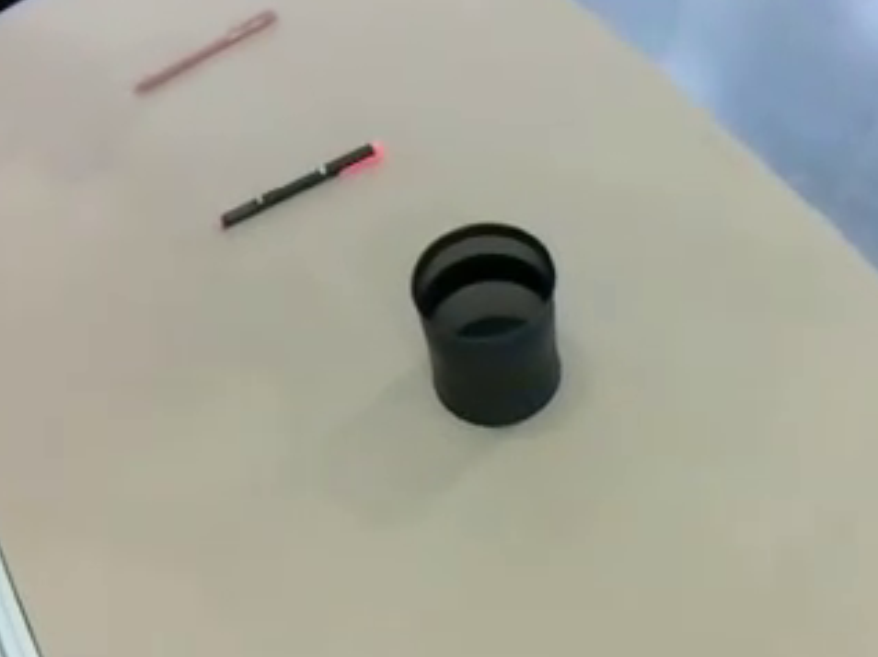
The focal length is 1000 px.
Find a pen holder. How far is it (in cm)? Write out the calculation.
Pixel: (484, 280)
Opposite edges: (479, 224), (491, 425)
Span in the image = √((491 − 479)² + (425 − 224)²) = 201 px
Real span ≈ 12.2 cm
Distance = focal length × real span / span in the image = 1000 × 12.2 / 201 = 60.7 cm
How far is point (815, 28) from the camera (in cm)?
212.3
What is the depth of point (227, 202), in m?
0.732
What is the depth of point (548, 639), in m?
0.558
